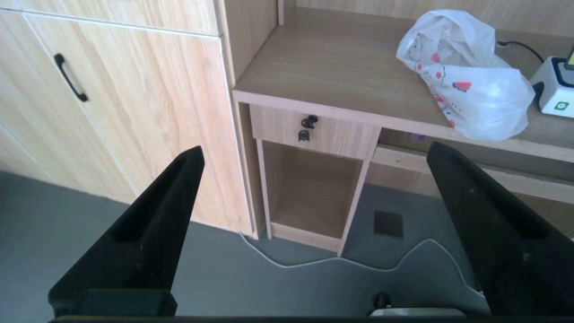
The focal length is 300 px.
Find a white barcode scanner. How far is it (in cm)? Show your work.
Position in the image: (552, 79)
Edge pixels: (552, 56), (552, 114)
Span in the image = 114 - 56 = 58 px
Actual span ≈ 11.7 cm
Depth = focal length × actual span / span in the image = 300 × 11.7 / 58 = 60.5 cm
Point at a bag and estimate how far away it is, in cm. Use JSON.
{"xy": [481, 90], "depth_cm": 47.7}
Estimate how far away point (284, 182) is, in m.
1.08
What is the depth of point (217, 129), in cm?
69.2
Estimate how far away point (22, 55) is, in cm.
67.7
